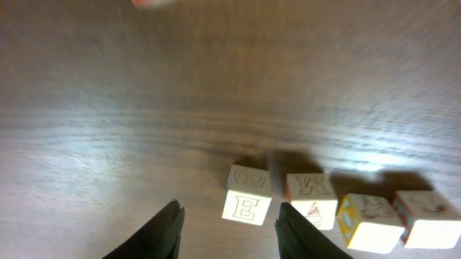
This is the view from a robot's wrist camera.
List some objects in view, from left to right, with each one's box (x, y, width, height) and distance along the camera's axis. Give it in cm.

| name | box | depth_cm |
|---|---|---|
| wooden letter block | [222, 165, 50, 60] | 15.9 |
| wooden letter block | [285, 173, 53, 57] | 15.9 |
| wooden letter block | [337, 194, 68, 60] | 16.1 |
| wooden letter block | [393, 191, 68, 58] | 15.4 |

